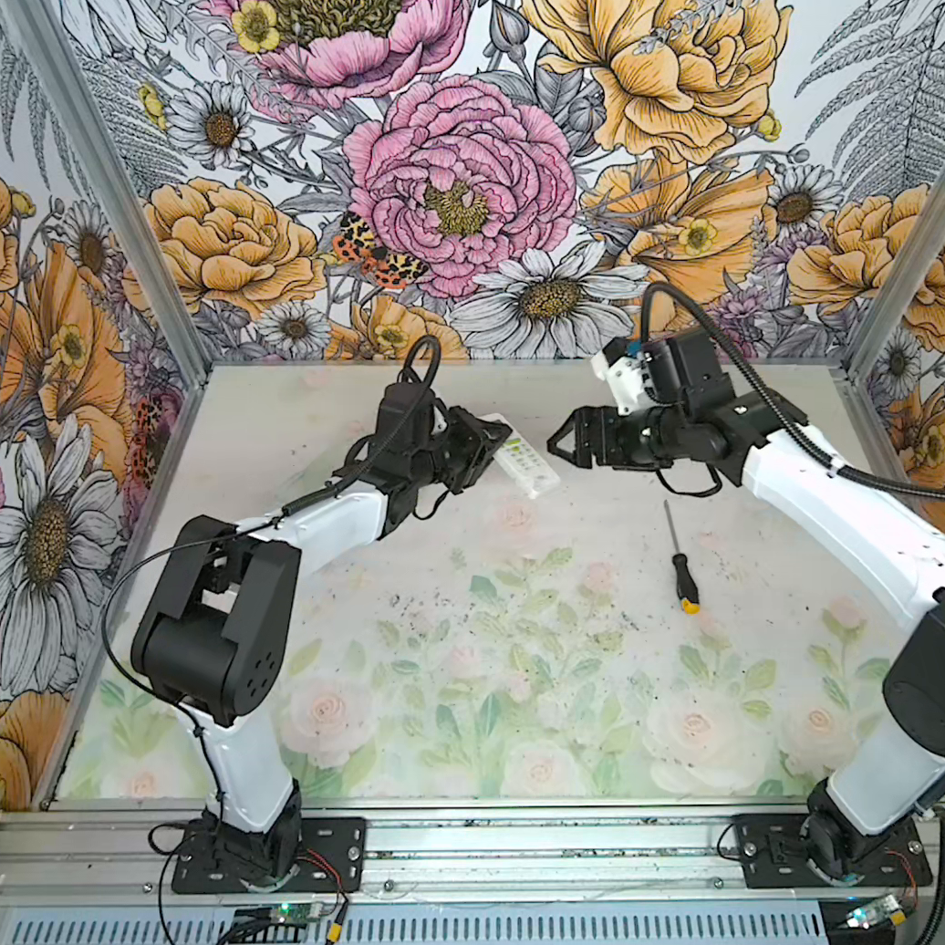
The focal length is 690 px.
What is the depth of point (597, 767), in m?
0.820
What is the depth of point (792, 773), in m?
0.811
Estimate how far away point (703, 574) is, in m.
0.969
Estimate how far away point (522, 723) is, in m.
0.850
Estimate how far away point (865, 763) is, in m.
0.605
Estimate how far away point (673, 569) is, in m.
0.980
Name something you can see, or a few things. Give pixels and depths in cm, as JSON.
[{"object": "black yellow screwdriver", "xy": [688, 594], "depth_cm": 94.0}, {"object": "aluminium front rail", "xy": [409, 857], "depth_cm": 76.7}]
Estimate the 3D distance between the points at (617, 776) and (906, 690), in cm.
41.7
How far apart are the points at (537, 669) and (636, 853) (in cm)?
22.7
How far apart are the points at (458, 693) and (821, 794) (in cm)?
41.5
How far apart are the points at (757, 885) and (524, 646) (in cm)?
35.7
